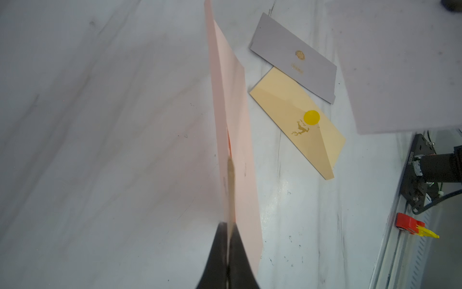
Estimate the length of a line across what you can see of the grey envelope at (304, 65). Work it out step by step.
True span: about 22.3 cm
Edges: (255, 29), (334, 87)
Span in pixels = sqrt((334 - 255)^2 + (87 - 29)^2) = 98 px
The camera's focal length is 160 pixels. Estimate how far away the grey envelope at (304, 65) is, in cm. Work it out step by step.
Distance from the camera = focal length * true span / span in pixels = 160 * 22.3 / 98 = 36.4 cm
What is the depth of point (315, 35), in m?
0.40
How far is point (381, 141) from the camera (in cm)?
40.3
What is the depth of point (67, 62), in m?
0.21
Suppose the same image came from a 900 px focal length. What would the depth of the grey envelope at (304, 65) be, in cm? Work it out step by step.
Distance from the camera = focal length * true span / span in pixels = 900 * 22.3 / 98 = 204.8 cm
